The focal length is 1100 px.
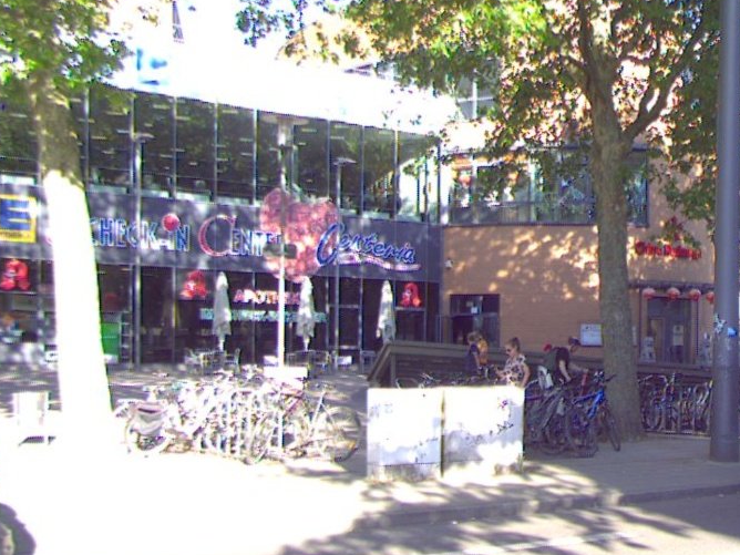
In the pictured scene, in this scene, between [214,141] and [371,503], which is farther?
[214,141]

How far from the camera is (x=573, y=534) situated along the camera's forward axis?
9.46 meters

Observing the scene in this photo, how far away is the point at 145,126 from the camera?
165 feet

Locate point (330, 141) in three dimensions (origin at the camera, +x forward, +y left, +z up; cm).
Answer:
(5157, 153, 585)

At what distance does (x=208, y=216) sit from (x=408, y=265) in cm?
842

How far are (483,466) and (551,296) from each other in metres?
32.5

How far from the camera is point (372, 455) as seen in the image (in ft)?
41.3

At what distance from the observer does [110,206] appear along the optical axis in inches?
1642

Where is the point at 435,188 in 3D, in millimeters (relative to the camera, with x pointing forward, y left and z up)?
(48279, -2967, 3681)

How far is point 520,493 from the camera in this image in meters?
11.3

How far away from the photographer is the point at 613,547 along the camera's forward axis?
8.67m

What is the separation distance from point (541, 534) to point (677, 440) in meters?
8.29

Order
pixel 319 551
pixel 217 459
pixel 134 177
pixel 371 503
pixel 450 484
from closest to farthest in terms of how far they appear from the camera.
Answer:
pixel 319 551 < pixel 371 503 < pixel 450 484 < pixel 217 459 < pixel 134 177

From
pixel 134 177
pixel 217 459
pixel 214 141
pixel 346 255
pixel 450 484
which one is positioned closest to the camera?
pixel 450 484

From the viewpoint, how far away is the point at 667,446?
1613cm

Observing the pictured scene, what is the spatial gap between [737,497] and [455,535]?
3.98 metres

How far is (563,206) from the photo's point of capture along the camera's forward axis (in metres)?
50.7

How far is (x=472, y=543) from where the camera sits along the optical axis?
9143 mm

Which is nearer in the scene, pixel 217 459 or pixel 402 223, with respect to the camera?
pixel 217 459

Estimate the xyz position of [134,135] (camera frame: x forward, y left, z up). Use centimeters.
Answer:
(4104, 787, 465)

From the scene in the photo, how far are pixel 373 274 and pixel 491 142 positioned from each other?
61.9 feet

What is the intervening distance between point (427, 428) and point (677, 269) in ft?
114

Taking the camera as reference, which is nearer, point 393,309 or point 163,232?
point 163,232
